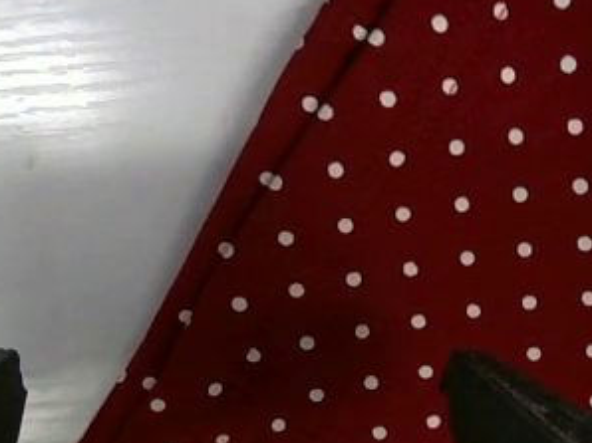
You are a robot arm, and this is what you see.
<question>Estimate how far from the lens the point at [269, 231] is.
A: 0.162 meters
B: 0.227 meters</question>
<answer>A</answer>
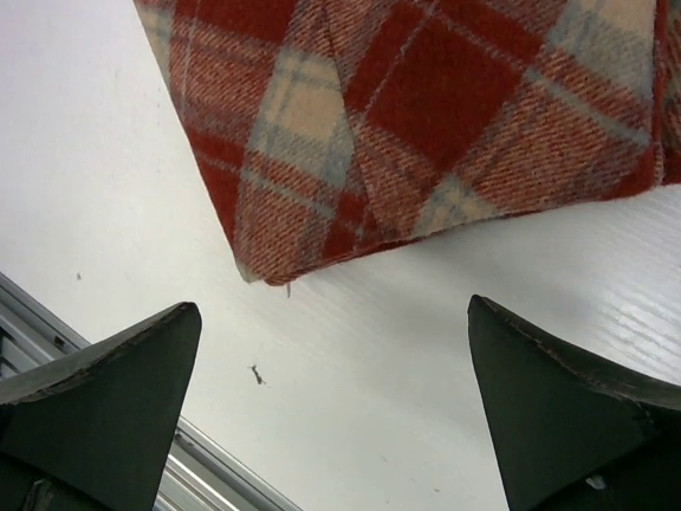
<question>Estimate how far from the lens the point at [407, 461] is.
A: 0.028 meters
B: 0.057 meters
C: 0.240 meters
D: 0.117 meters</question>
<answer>C</answer>
